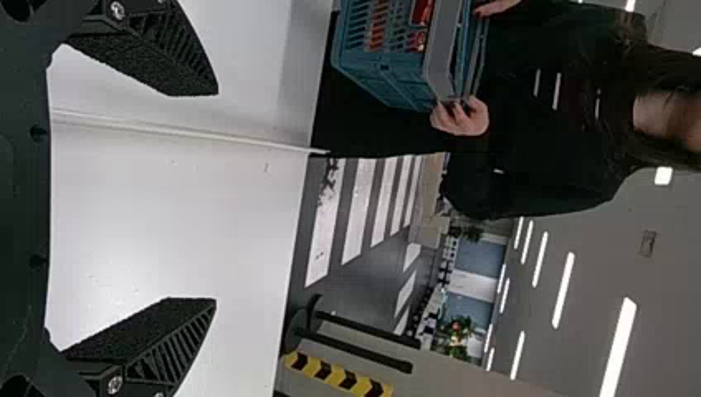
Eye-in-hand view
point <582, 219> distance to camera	564.7 centimeters
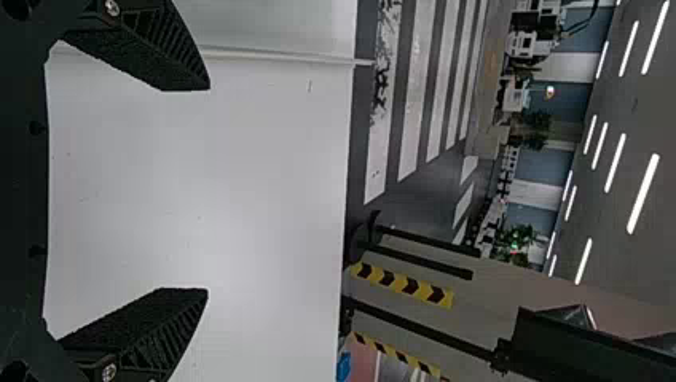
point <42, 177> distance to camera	12.3 centimeters
